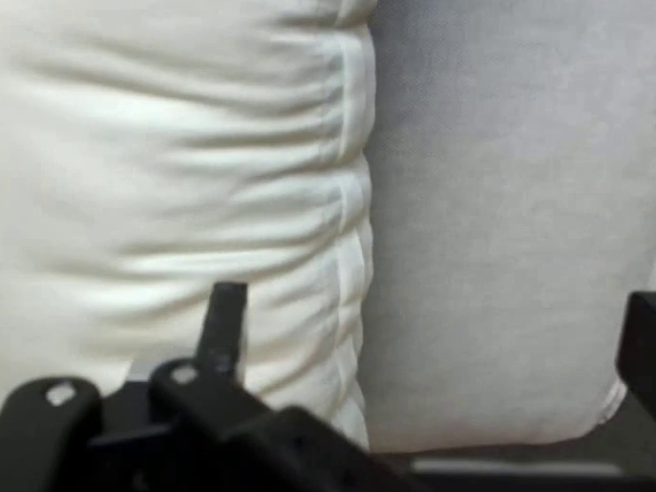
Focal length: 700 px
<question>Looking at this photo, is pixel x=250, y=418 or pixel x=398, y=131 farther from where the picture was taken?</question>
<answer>pixel x=398, y=131</answer>
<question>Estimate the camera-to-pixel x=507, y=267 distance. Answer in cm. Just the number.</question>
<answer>38.9</answer>
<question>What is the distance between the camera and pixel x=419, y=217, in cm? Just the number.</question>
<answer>36.3</answer>
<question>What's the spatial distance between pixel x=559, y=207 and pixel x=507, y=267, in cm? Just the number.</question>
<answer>4.1</answer>
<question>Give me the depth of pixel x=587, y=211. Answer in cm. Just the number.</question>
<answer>38.9</answer>
